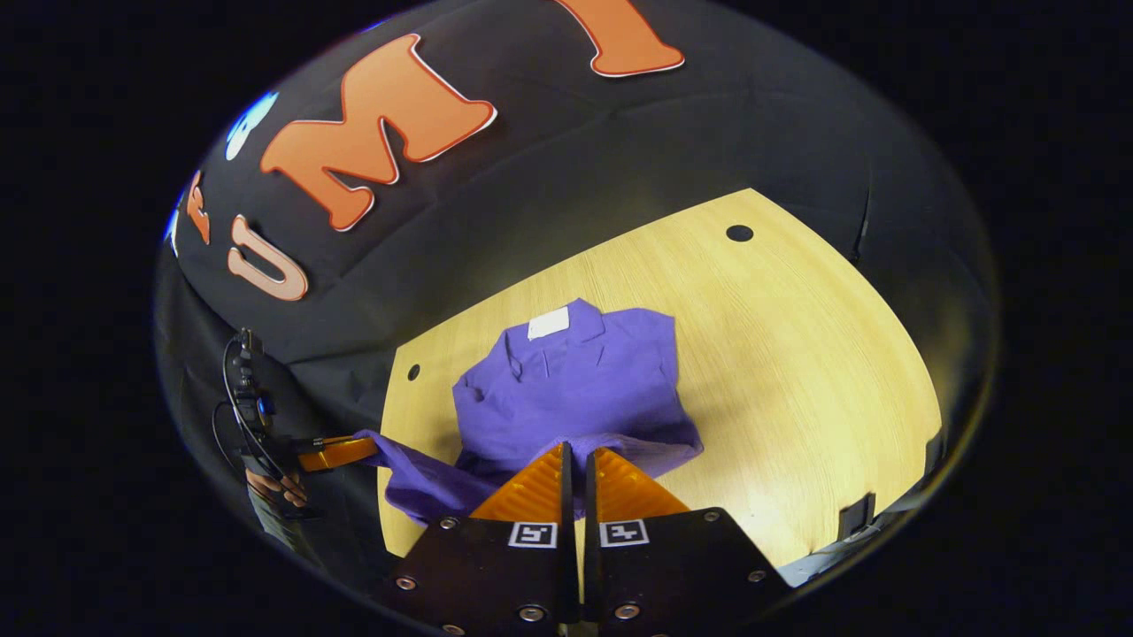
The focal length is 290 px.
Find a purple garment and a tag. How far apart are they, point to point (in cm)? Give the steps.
Purple garment: pixel (576, 386), depth ≈ 39.4 cm
Tag: pixel (549, 324), depth ≈ 51.0 cm
Gap in the image plane ≈ 11.0 cm
Depth gap = 51.0 - 39.4 = 11.6 cm
Distance = √(gap in the image plane² + depth gap²) = √(11.0² + 11.6²) = 16.0 cm
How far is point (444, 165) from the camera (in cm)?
33.6
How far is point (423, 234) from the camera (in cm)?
45.1
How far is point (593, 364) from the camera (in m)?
0.411
